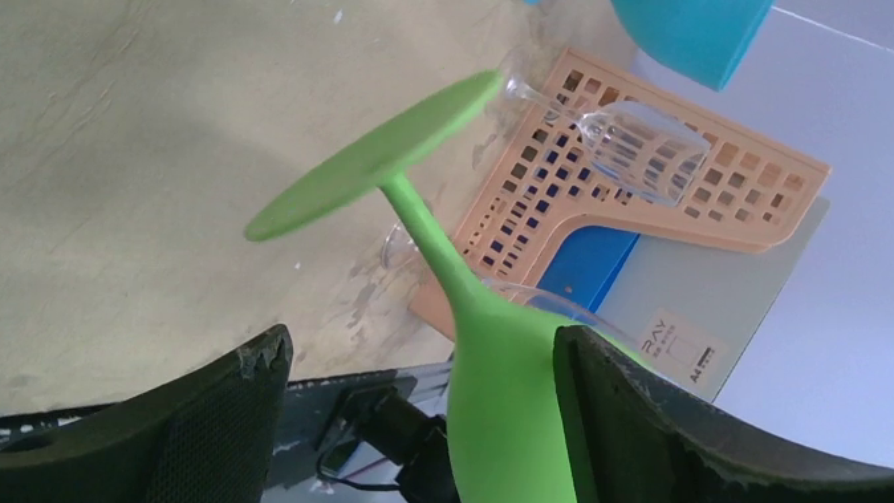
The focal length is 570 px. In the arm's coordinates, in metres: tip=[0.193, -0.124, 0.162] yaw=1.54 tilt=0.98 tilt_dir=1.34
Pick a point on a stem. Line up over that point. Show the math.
Stem: pixel (456, 278)
Where the gripper would land: (71, 93)
Error right in the picture ≈ 0.016 m
Error up in the picture ≈ 0.001 m
Picture right, in the arm's axes = (cos(yaw), sin(yaw)) = (cos(1.54), sin(1.54)) = (0.031, 1.000)
Picture up, in the arm's axes = (-sin(yaw), cos(yaw)) = (-1.000, 0.031)
Move = error right * picture right + error up * picture up = 0.016 * (0.031, 1.000) + 0.001 * (-1.000, 0.031) = (-0.001, 0.016) m
New position = tip + move = (0.193, -0.124) + (-0.001, 0.016) = (0.192, -0.108) m
Length of the move = sqrt((-0.001)^2 + 0.016^2) = 0.016 m
Lined up before moving (within 0.02 m)? 0.016 < 0.02, so yes
